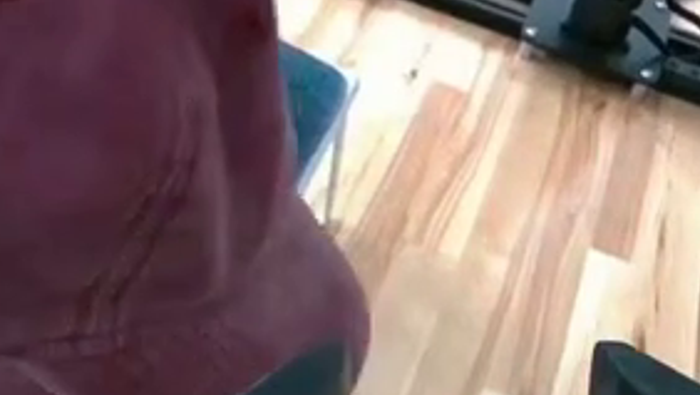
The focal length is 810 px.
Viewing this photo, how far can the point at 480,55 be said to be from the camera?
731mm

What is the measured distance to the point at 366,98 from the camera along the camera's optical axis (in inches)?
26.71

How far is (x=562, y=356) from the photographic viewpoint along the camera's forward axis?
0.540 metres

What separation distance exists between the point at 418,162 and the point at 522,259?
0.375ft

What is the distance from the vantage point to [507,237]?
603 mm

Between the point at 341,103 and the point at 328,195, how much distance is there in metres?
0.175

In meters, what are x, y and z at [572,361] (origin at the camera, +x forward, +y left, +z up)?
(0.540, -0.153, -0.113)

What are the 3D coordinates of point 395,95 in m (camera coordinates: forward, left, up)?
(0.683, -0.040, 0.084)

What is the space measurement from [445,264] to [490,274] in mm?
34

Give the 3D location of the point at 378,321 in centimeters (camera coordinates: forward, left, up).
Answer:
(54.1, -2.0, -8.4)

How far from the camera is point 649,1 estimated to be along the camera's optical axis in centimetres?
72.6

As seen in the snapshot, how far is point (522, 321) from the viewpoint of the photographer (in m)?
0.555

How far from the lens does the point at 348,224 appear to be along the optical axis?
0.591 metres

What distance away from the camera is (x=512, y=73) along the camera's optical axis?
28.42 inches

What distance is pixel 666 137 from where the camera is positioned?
69.5 centimetres

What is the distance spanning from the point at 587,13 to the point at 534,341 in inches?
12.87
